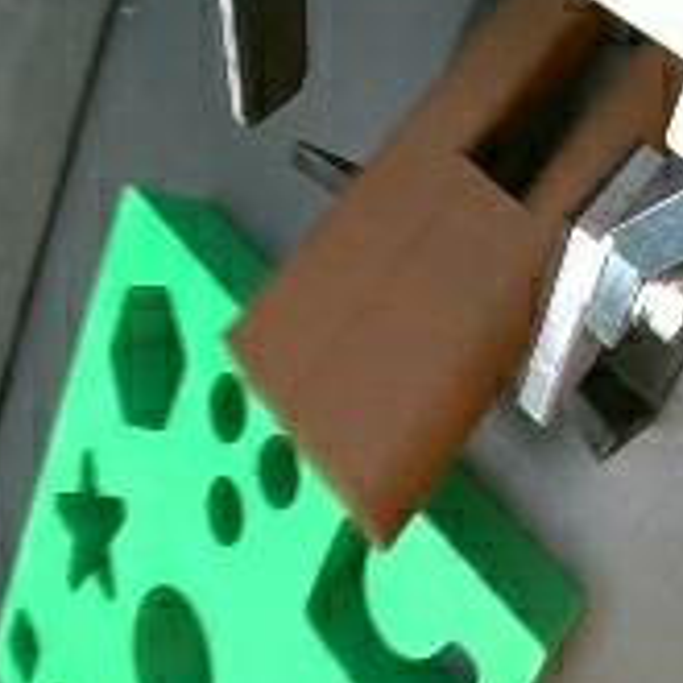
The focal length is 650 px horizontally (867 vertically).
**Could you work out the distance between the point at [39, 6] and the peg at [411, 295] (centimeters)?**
30.4 centimeters

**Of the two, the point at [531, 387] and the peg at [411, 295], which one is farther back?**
the peg at [411, 295]

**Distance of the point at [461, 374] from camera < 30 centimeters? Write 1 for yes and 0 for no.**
1

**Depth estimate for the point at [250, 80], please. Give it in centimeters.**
16.4 centimeters

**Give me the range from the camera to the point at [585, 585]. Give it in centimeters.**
23.3 centimeters

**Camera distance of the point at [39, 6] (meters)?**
0.368 meters

